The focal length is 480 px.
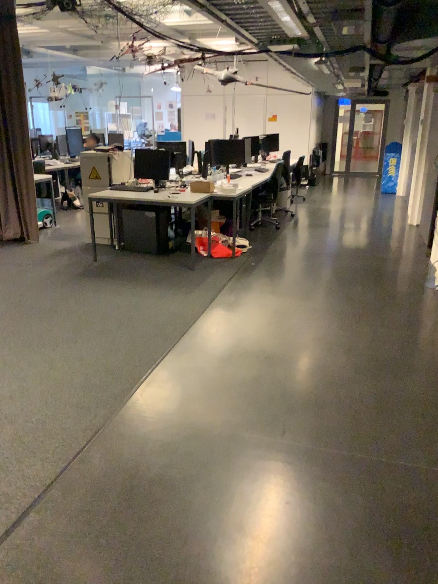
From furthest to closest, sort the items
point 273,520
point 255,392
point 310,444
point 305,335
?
point 305,335, point 255,392, point 310,444, point 273,520

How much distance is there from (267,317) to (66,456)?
6.72ft

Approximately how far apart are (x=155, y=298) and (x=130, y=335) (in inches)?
30.7

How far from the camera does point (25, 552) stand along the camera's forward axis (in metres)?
1.75

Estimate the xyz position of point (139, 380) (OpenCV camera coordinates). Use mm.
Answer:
(-473, 571, 2904)

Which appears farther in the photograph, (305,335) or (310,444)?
(305,335)

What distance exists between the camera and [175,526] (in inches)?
73.1

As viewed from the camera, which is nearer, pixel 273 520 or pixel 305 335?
pixel 273 520

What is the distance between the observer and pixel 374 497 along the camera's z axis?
2012 millimetres

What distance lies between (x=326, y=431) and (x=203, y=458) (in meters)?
0.65

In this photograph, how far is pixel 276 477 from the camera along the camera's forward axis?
2.12 meters

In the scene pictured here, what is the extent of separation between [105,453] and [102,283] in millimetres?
2582

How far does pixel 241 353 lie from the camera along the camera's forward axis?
10.7ft

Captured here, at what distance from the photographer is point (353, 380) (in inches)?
115

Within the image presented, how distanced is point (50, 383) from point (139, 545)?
1.35 meters

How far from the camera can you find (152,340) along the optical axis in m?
3.45

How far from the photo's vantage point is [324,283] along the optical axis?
15.4ft

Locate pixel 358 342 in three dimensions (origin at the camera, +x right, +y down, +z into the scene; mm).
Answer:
(993, 401, 3436)

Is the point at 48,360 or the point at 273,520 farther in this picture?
the point at 48,360

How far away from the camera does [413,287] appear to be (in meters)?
4.49

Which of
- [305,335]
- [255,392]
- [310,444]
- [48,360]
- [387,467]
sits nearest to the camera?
[387,467]

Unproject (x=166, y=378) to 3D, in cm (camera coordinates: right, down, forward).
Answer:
(-31, 56, 293)

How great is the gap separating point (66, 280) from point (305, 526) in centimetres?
350
